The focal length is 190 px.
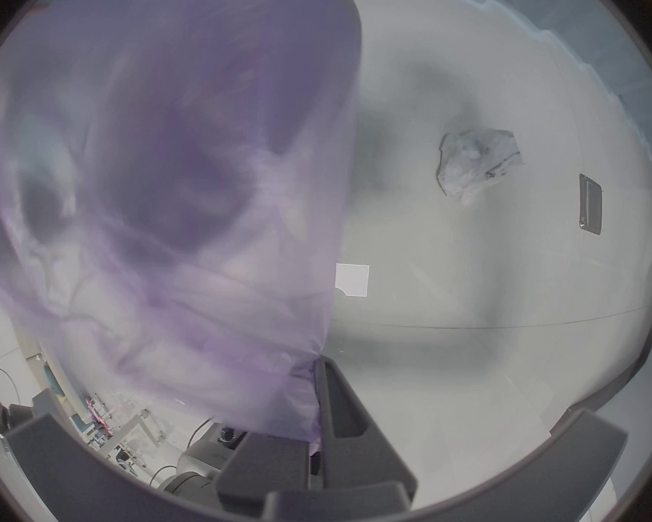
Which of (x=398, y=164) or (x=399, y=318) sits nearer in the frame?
(x=398, y=164)

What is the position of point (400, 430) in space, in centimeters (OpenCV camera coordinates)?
(17.0, 37.5, 32.6)

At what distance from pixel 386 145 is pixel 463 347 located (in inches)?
13.77

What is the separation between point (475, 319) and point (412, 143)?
0.960 feet

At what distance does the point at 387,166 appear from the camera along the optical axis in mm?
251

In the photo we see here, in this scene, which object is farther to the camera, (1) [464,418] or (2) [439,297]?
(1) [464,418]

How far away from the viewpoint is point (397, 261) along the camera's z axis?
27.0 centimetres

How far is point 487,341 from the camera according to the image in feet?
0.881

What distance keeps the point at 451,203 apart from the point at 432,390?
33.2 centimetres

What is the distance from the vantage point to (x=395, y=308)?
282mm

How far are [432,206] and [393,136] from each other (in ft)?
0.376

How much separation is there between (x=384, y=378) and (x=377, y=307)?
0.469ft

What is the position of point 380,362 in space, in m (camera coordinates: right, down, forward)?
(0.095, 0.172, 0.302)

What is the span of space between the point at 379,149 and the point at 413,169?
5.4 cm

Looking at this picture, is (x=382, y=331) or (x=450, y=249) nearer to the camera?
(x=450, y=249)

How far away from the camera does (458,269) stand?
258mm

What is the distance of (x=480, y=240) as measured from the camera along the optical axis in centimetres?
24.6

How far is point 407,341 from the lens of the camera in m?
0.289

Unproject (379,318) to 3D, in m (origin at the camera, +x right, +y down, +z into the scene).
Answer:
(0.083, 0.088, 0.289)

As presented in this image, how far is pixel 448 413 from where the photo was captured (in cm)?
30.5

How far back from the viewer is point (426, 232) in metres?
0.257
